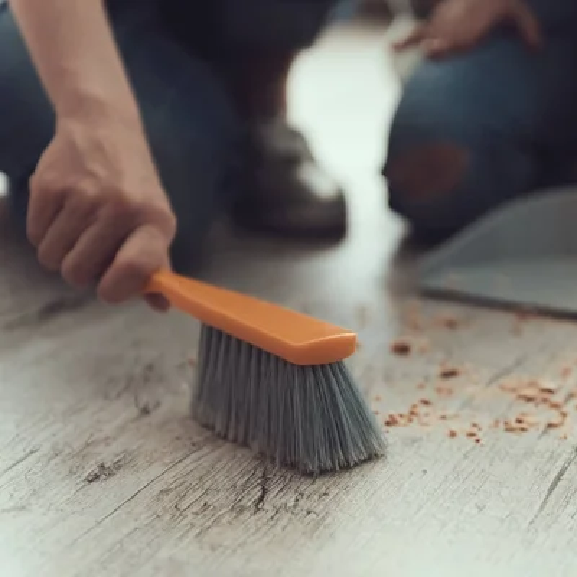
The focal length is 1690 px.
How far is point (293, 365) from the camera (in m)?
0.911
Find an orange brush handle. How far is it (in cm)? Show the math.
Position in the image: (257, 320)
Edges: (149, 282), (352, 354)
Apparent span = √((352 - 149)² + (354 - 282)²) = 215 px
Physical span ≈ 11.7 cm
Depth = focal length × physical span / apparent span = 1690 × 11.7 / 215 = 92.0 cm
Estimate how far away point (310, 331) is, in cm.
90.8
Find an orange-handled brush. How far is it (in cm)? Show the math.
Position in the image: (274, 378)
Edges: (156, 274), (367, 459)
Apparent span = √((367 - 156)² + (459 - 274)²) = 281 px
Physical span ≈ 15.4 cm
Depth = focal length × physical span / apparent span = 1690 × 15.4 / 281 = 92.6 cm
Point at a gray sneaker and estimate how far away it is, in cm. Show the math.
Position in the image: (289, 188)
Edges: (250, 130), (326, 237)
Apparent span = √((326 - 250)² + (237 - 130)²) = 131 px
Physical span ≈ 10.2 cm
Depth = focal length × physical span / apparent span = 1690 × 10.2 / 131 = 131.6 cm
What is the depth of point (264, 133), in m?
1.316
